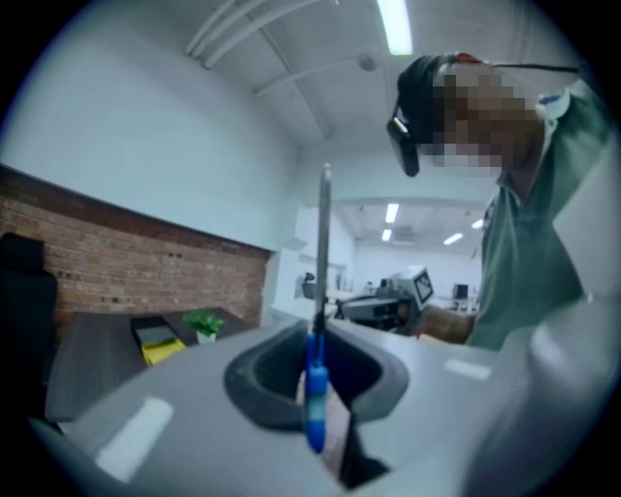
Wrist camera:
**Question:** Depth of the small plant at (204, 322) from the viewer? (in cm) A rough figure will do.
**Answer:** About 59 cm

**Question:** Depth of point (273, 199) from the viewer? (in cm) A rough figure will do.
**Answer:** About 163 cm

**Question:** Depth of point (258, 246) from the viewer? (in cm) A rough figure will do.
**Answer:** About 147 cm

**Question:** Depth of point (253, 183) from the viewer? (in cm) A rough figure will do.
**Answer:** About 134 cm

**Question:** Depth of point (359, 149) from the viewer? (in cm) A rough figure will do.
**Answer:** About 161 cm

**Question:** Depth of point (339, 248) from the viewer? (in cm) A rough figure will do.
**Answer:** About 433 cm

